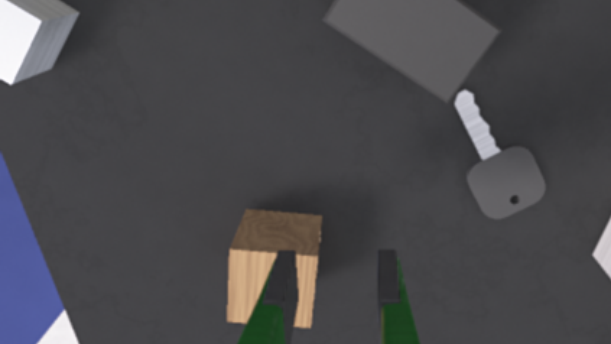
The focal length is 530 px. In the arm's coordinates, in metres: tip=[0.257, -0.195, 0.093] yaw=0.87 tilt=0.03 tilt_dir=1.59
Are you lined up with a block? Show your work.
Block: at (260, 253)
Where the gripper would land: (341, 196)
Error right in the picture ≈ -0.027 m
Error up in the picture ≈ -0.006 m
Picture right, in the arm's axes = (cos(yaw), sin(yaw)) = (cos(0.87), sin(0.87)) = (0.645, 0.764)
Picture up, in the arm's axes = (-sin(yaw), cos(yaw)) = (-0.764, 0.645)
Move = error right × picture right + error up × picture up = -0.027 × (0.645, 0.764) + (-0.006) × (-0.764, 0.645) = (-0.013, -0.024) m
Target = tip + move = (0.257, -0.195) + (-0.013, -0.024) = (0.244, -0.219) m
Length of the move = √((-0.013)² + (-0.024)²) = 0.027 m
Lined up (within 0.02 m)? 0.027 ≥ 0.02, so no
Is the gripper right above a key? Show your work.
Key: at (499, 166)
Where the gripper would land: (341, 196)
Error right in the picture ≈ 0.061 m
Error up in the picture ≈ 0.013 m
Picture right, in the arm's axes = (cos(yaw), sin(yaw)) = (cos(0.87), sin(0.87)) = (0.645, 0.764)
Picture up, in the arm's axes = (-sin(yaw), cos(yaw)) = (-0.764, 0.645)
Move = error right × picture right + error up × picture up = 0.061 × (0.645, 0.764) + 0.013 × (-0.764, 0.645) = (0.029, 0.055) m
Target = tip + move = (0.257, -0.195) + (0.029, 0.055) = (0.286, -0.140) m
Length of the move = √(0.029² + 0.055²) = 0.062 m
Lined up (within 0.02 m)? 0.062 ≥ 0.02, so no
